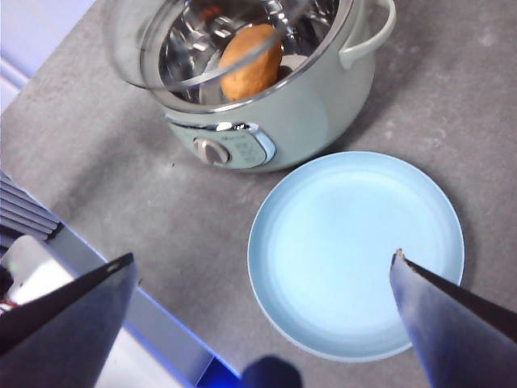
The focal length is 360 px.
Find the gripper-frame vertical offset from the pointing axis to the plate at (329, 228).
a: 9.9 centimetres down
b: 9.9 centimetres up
a
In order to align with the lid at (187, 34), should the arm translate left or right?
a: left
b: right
a
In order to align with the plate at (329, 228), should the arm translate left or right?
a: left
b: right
b
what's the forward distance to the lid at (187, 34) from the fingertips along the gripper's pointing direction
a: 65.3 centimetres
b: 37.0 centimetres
b
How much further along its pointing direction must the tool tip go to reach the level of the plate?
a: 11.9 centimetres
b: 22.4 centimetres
b
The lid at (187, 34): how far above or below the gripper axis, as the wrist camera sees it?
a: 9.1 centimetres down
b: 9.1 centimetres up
b
